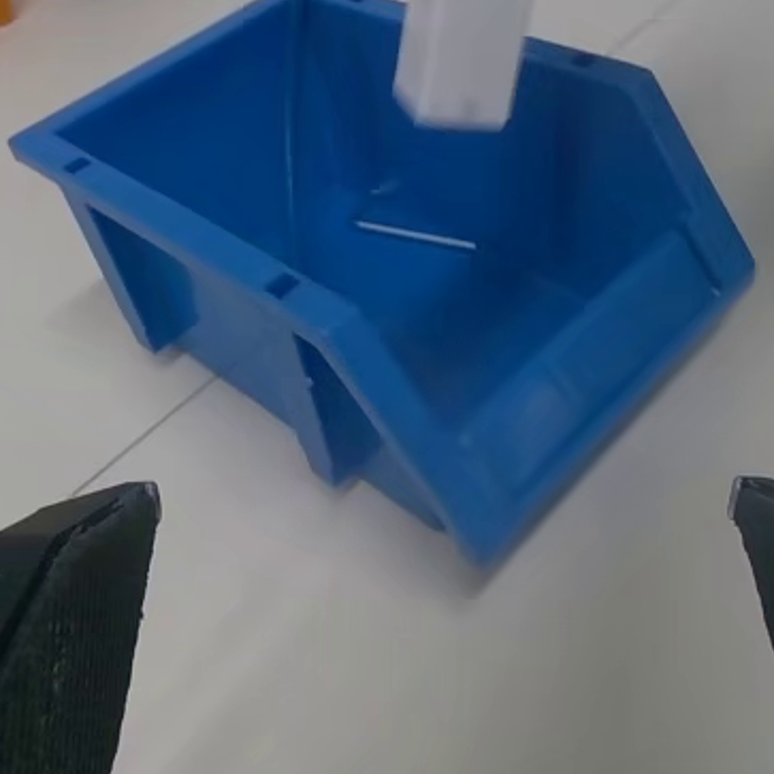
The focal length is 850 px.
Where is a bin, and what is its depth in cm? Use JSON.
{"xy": [340, 333], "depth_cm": 18.1}
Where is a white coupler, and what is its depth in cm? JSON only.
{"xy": [465, 26], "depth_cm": 17.9}
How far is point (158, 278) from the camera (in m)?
0.264
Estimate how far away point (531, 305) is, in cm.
28.2
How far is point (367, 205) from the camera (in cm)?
32.5
